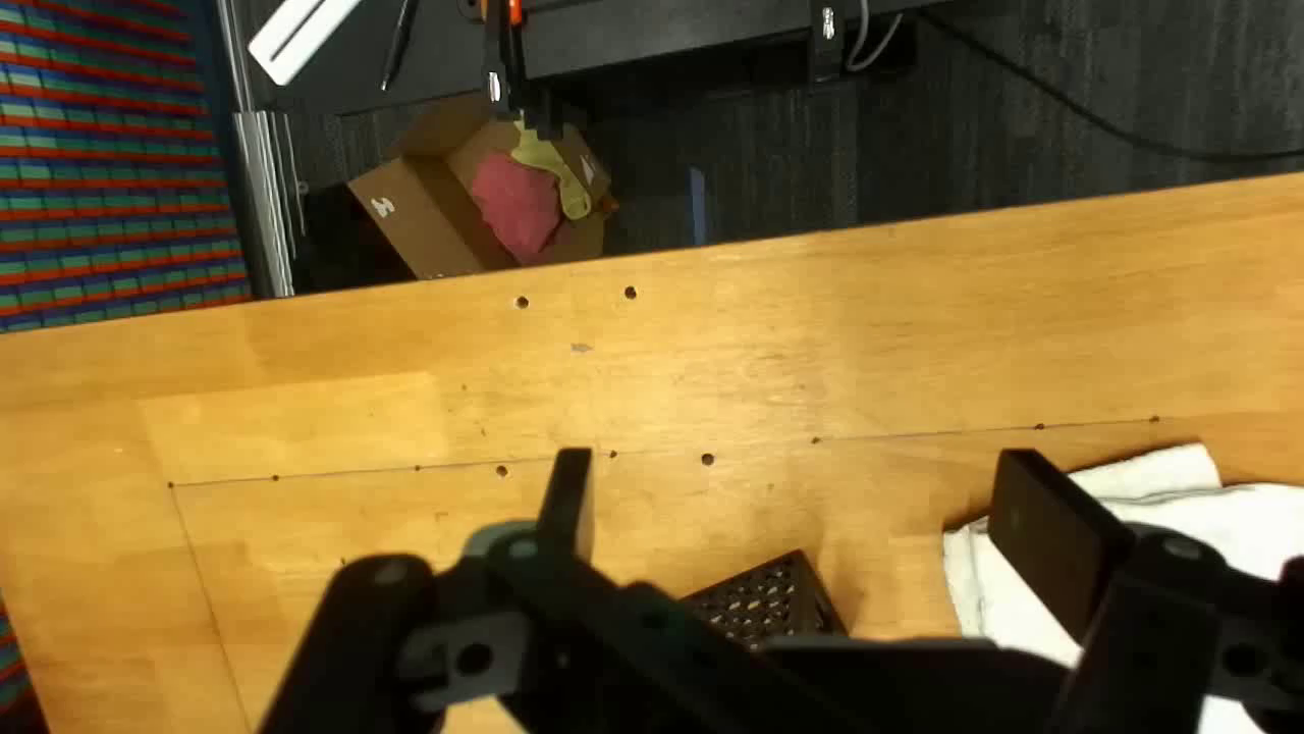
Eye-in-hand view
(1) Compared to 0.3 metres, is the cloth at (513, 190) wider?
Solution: no
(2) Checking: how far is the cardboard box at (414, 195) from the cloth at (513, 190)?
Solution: 0.21 metres
